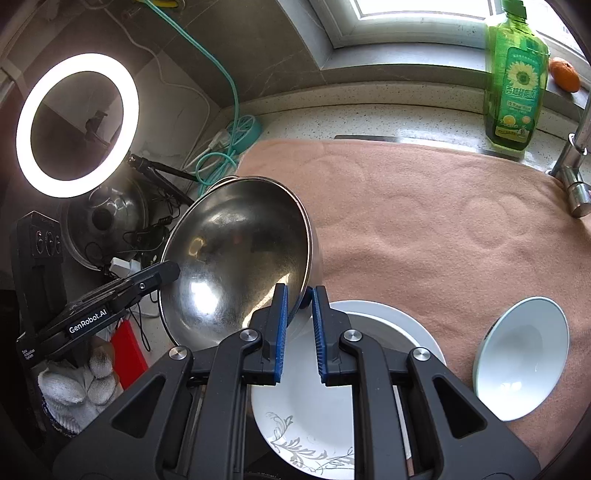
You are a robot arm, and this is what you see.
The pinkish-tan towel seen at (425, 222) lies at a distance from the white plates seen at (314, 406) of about 237mm.
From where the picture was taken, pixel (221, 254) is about 193mm away.
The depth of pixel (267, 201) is 175mm.
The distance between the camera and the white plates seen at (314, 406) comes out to 189mm.
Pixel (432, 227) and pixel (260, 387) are 255mm apart.
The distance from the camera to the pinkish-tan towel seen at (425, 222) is 229mm.
